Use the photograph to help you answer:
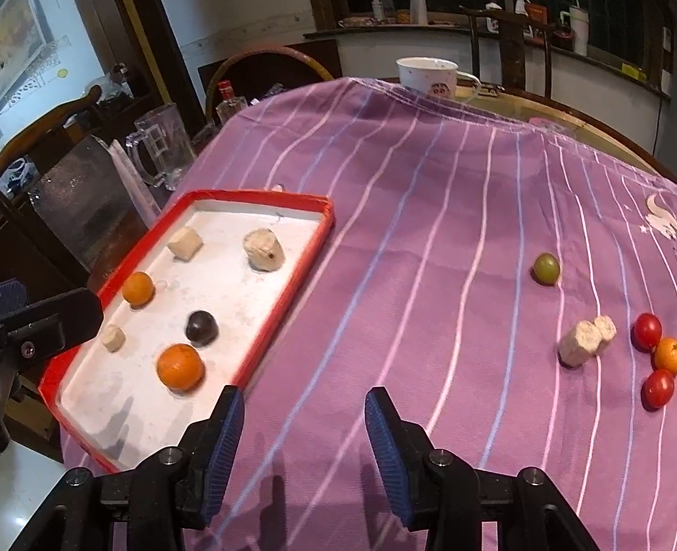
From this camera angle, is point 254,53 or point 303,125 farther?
point 254,53

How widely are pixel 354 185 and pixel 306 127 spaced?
0.163 metres

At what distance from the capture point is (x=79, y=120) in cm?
83.9

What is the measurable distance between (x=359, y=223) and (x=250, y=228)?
118 mm

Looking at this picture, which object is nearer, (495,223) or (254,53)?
(495,223)

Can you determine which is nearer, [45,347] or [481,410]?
[45,347]

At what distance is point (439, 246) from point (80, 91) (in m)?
1.593

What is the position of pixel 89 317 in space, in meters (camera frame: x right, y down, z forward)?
(-0.086, 0.013, 0.088)

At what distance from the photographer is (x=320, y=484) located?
16.9 cm

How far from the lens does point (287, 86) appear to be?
4.921 feet

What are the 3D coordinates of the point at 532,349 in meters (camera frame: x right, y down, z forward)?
(0.150, 0.052, 0.212)

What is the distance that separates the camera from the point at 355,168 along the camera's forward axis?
14.94 inches

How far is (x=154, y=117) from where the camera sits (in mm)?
424

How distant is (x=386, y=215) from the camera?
326 millimetres

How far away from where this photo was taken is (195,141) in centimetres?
65.9

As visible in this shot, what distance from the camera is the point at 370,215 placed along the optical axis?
331mm

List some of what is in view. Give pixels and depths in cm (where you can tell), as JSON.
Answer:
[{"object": "small orange", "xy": [669, 355]}, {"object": "red-rimmed white tray", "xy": [292, 283], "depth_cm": 25.0}, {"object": "green fruit", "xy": [547, 268], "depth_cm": 24.1}, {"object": "dark plum", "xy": [202, 326], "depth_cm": 24.0}, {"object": "pale chunk", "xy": [587, 340]}, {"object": "wooden chair", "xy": [37, 129]}]

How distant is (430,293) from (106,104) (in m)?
1.418
